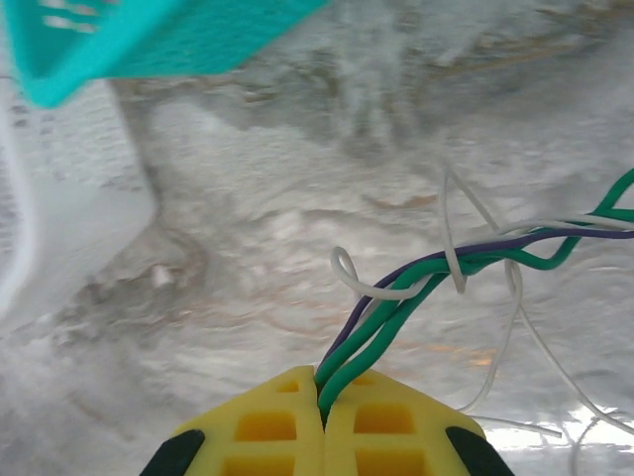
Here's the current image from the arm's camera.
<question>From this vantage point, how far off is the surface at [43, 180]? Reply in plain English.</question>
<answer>201 mm.</answer>
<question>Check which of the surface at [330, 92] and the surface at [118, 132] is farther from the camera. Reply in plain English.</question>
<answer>It would be the surface at [118, 132].</answer>
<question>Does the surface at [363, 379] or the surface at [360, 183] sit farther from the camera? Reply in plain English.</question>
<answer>The surface at [360, 183] sits farther back.</answer>
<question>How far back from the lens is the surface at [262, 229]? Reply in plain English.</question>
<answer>I'd estimate 244 mm.</answer>
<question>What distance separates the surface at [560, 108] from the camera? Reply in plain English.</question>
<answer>About 153 mm.</answer>
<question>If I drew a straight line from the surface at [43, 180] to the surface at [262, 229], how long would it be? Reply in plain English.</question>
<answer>120 mm or so.</answer>
